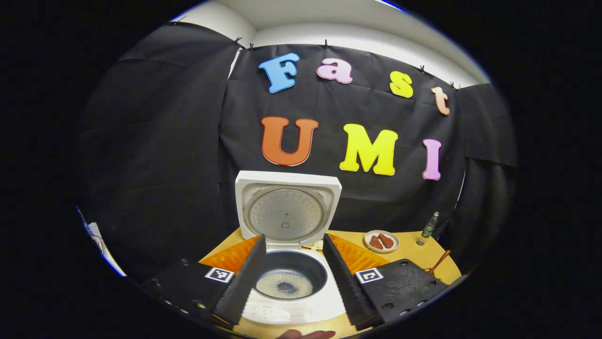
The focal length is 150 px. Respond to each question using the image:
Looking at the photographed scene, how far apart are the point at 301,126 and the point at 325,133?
132 millimetres

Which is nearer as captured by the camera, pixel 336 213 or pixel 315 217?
pixel 315 217

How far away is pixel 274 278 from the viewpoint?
1.007 feet

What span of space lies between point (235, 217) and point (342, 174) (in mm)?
714

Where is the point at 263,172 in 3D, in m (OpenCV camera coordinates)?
(-0.071, -0.001, 0.284)

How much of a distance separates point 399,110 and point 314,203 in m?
0.785

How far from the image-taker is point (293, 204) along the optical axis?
11.93 inches

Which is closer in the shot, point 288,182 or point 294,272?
point 288,182

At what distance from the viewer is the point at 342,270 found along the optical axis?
78 mm

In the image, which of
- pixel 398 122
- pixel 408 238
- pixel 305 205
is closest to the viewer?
pixel 305 205

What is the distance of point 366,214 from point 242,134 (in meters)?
0.867

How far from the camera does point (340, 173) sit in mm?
769

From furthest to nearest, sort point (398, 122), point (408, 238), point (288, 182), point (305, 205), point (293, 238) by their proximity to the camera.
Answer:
1. point (398, 122)
2. point (408, 238)
3. point (293, 238)
4. point (305, 205)
5. point (288, 182)

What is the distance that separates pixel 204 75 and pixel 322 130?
75.1cm

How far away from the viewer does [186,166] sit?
22.90 inches

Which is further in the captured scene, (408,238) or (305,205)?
(408,238)

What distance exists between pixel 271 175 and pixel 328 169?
1.768 feet

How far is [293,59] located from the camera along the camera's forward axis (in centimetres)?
64.9

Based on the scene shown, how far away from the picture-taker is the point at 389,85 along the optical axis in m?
0.617

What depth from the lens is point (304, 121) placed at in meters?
0.742

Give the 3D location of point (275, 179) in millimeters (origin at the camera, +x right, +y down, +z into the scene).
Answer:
(-45, 13, 267)

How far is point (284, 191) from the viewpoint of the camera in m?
0.282

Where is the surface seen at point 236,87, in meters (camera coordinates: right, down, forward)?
(-0.382, -0.581, 0.702)
